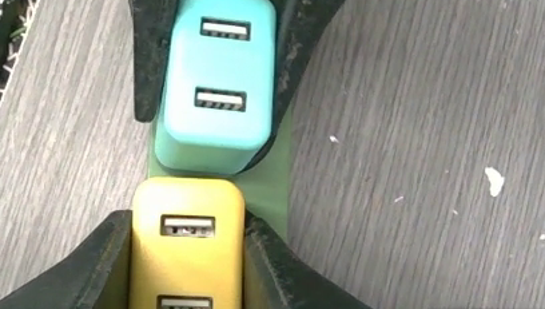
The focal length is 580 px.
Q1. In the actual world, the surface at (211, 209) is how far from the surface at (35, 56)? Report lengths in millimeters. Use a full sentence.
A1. The distance of the surface at (211, 209) from the surface at (35, 56) is about 128 mm.

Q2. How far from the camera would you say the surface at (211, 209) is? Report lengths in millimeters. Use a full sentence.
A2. The camera's distance to the surface at (211, 209) comes out to 129 mm.

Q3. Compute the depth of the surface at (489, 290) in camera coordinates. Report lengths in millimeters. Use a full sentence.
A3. The estimated depth of the surface at (489, 290) from the camera is 225 mm.

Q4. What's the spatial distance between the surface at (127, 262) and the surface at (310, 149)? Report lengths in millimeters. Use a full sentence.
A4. Between the surface at (127, 262) and the surface at (310, 149), the distance is 111 mm.

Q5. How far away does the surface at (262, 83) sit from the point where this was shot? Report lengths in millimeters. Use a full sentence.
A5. The surface at (262, 83) sits 140 mm from the camera.

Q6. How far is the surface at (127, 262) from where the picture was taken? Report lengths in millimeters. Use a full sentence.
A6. Judging by eye, the surface at (127, 262) is 127 mm from the camera.

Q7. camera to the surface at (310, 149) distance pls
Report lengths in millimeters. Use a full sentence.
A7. The camera depth at the surface at (310, 149) is 224 mm.

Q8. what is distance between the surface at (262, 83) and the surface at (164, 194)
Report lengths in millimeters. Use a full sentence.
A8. Measured in 3D, the distance from the surface at (262, 83) to the surface at (164, 194) is 36 mm.

